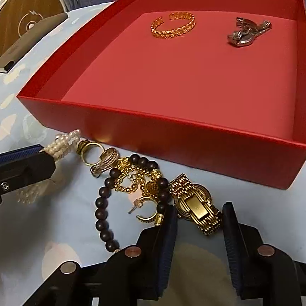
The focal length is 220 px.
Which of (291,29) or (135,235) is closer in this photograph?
(135,235)

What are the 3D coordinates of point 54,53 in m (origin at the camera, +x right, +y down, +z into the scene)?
(-0.113, -0.106, 0.206)

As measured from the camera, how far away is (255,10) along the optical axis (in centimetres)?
22.0

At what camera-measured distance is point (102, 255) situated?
130 millimetres

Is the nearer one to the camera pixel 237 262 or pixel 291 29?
pixel 237 262

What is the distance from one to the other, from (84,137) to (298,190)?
0.560 ft

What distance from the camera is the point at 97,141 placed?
0.178 m

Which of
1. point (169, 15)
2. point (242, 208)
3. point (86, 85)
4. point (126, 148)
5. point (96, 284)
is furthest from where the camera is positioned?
point (169, 15)

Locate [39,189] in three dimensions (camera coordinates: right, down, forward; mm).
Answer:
(-86, 26, 147)

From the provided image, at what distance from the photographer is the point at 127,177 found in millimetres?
153

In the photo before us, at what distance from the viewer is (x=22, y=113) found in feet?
0.849

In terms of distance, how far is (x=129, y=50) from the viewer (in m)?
0.245

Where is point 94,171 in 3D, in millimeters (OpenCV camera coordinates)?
(-44, 13, 160)

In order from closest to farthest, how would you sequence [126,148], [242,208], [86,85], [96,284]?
1. [96,284]
2. [242,208]
3. [126,148]
4. [86,85]

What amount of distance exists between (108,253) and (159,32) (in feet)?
0.780

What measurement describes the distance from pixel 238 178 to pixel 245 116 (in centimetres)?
5.0

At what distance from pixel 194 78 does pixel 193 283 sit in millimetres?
161

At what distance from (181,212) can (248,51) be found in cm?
16.8

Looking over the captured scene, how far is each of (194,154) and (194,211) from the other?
0.108ft

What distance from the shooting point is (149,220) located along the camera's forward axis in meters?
0.132

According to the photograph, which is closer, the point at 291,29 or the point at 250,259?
the point at 250,259

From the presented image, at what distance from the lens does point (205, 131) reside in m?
0.101

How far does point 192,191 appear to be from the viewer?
126 mm
